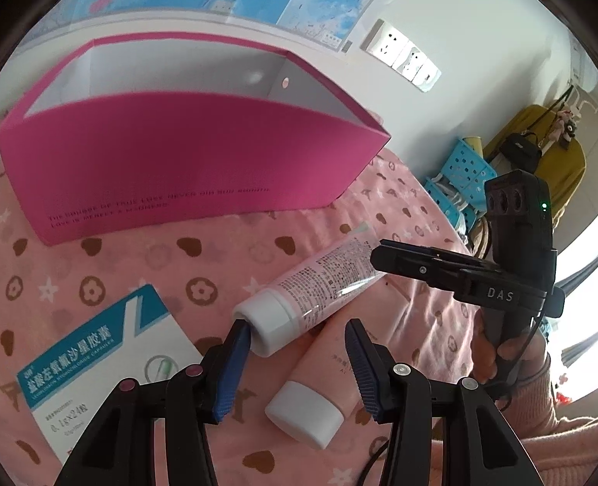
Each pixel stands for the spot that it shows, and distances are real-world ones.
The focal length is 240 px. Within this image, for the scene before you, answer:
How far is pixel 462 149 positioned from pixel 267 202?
0.838m

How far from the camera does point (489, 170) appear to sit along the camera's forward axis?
1.960 ft

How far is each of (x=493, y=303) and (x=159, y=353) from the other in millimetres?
197

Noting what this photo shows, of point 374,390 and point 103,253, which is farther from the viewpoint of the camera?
point 103,253

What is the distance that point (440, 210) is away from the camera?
424 mm

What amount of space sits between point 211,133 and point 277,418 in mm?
162

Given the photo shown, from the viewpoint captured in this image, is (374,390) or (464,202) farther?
(464,202)

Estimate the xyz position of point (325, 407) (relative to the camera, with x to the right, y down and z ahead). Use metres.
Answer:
(0.014, 0.086, 0.103)

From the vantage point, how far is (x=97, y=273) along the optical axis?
0.116 m

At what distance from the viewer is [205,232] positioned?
6.90 inches

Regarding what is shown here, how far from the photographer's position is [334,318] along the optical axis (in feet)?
0.510

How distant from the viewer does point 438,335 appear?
8.41 inches

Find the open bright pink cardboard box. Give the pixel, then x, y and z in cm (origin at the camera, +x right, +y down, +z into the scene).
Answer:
(174, 162), at (-7.5, -5.0, 12.4)

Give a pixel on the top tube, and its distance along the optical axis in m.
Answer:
(316, 289), 0.135 m

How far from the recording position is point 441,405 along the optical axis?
55mm

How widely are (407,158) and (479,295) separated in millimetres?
699

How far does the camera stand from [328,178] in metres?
0.212

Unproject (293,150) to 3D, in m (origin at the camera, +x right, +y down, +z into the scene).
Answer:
(-0.004, -0.067, 0.163)

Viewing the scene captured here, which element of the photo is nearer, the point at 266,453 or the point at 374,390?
the point at 374,390
